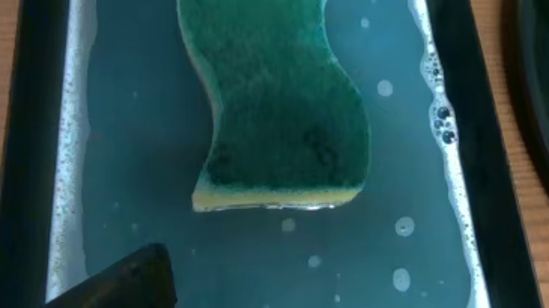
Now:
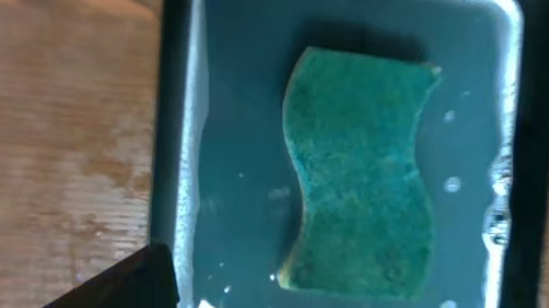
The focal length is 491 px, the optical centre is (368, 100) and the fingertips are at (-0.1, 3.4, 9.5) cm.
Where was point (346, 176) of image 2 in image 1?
[253, 58]
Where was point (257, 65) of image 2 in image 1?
out of view
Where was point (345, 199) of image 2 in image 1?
[256, 82]
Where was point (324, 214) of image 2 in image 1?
[235, 103]
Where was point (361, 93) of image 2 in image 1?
out of view
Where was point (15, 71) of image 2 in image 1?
out of view
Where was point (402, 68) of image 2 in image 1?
out of view
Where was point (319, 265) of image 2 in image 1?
[236, 156]
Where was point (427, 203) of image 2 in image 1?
[355, 87]
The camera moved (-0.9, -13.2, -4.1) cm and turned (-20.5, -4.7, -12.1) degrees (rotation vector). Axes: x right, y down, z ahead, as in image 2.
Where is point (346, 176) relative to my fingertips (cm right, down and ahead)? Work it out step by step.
Match in image 1: (253, 58)
Lens distortion: small
With the camera's turn undone = (253, 58) rotated by (20.5, 4.7, 12.1) degrees = (317, -152)
Parallax in y = -152 − 176 = -328 px
Pixels from centre = -152 − 100 = -252 px
Depth = (focal length × move down − pixels from centre × move ahead) ÷ parallax = (491 × (-13.2) − (-252) × (-4.1)) ÷ (-328) = (-6481.2 − 1033.2) ÷ (-328) = -7514.4 ÷ (-328) = 22.9 cm
Right of the camera = (x − centre x) × depth ÷ focal length = (346 − 368) × 22.9 ÷ 491 = -1.0 cm
Down from the camera = (y − centre y) × depth ÷ focal length = (176 − 100) × 22.9 ÷ 491 = 3.5 cm
From the fingertips = (right, down, depth) − fingertips = (-1.0, 3.5, 22.9) − (-0.1, 3.4, 9.5) = (-0.9, 0.1, 13.4) cm
Between the fingers? no
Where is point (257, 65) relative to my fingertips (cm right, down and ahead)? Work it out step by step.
Match in image 1: out of view, so can't triangulate
Depth by eye ≈ 24.3 cm
Right of the camera = (x − centre x) × depth ÷ focal length = (257 − 368) × 24.3 ÷ 491 = -5.5 cm
Down from the camera = (y − centre y) × depth ÷ focal length = (65 − 100) × 24.3 ÷ 491 = -1.7 cm
From the fingertips = (right, down, depth) − fingertips = (-5.5, -1.7, 24.3) − (-0.1, 3.4, 9.5) = (-5.4, -5.1, 14.8) cm
Between the fingers? no
